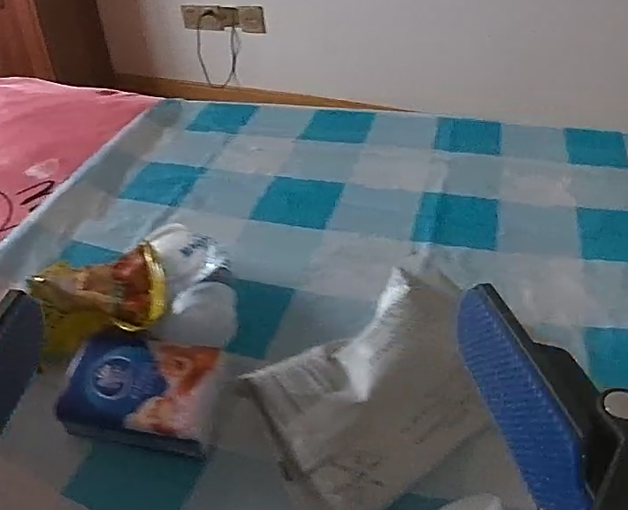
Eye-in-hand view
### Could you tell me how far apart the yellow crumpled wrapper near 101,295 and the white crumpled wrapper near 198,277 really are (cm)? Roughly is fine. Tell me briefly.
It comes to 6 centimetres.

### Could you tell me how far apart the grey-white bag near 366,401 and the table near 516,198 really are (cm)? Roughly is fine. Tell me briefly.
It comes to 22 centimetres.

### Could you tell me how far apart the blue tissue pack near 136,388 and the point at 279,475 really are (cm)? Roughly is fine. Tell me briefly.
It comes to 8 centimetres.

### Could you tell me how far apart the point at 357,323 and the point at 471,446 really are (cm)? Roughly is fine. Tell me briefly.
It comes to 10 centimetres.

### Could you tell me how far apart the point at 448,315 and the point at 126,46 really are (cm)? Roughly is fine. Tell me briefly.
It comes to 210 centimetres.

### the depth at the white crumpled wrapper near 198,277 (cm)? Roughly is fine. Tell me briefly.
Roughly 30 centimetres from the viewpoint.

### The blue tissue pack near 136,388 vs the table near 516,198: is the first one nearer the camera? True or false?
True

